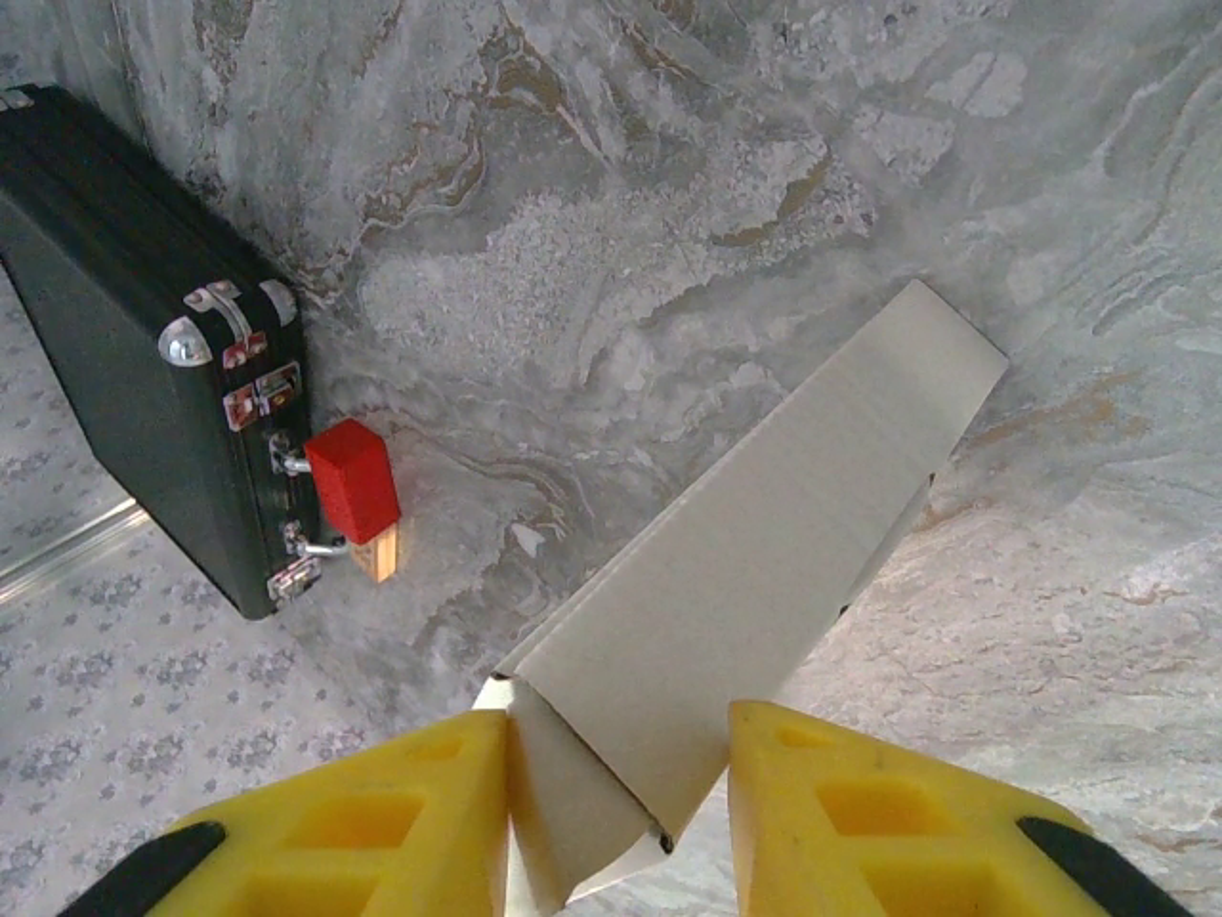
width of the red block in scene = 1.5 inches.
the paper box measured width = 1.1 inches.
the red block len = 2.5 inches.
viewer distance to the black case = 12.6 inches.
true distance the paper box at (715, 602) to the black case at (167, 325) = 12.2 inches.
